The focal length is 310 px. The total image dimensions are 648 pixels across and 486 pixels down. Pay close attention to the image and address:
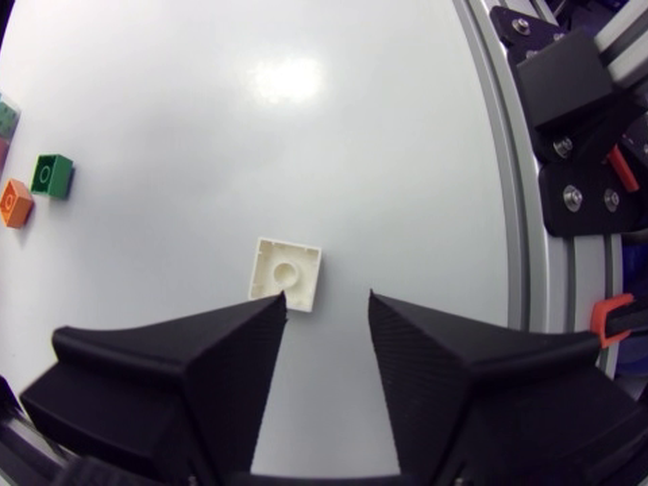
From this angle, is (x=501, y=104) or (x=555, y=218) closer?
(x=555, y=218)

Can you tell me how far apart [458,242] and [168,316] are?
0.589 feet

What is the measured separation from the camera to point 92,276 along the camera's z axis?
16.9 cm

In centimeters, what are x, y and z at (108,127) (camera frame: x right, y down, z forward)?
(-16.5, -8.4, 17.9)

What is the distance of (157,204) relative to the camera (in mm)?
172

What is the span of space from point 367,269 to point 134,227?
149mm

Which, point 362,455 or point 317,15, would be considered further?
point 317,15

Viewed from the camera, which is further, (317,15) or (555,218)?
(317,15)

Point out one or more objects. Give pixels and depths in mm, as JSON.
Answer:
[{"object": "white brick", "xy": [285, 274], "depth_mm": 164}]

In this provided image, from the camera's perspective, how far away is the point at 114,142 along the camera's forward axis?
17.8cm

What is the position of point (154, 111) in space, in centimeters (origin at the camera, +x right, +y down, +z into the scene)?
(-12.1, -9.1, 17.9)

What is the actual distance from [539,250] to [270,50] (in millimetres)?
211

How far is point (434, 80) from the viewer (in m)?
0.177

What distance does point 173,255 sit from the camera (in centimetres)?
16.9

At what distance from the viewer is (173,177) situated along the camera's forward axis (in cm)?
17.4

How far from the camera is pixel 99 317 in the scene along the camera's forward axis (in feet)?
0.547

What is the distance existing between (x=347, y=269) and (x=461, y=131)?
0.114 m

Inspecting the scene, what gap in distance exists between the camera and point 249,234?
6.69 inches
